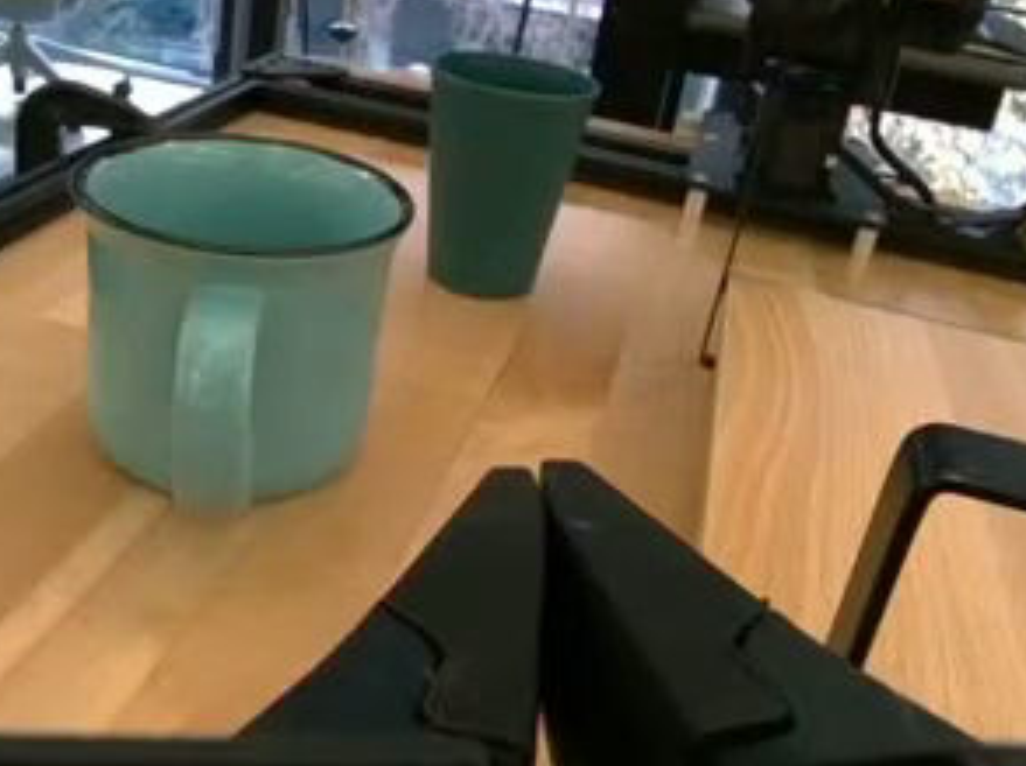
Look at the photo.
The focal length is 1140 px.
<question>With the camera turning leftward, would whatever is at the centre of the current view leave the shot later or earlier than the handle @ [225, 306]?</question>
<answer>Earlier.</answer>
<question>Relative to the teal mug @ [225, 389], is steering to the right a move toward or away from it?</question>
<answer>Away from.</answer>
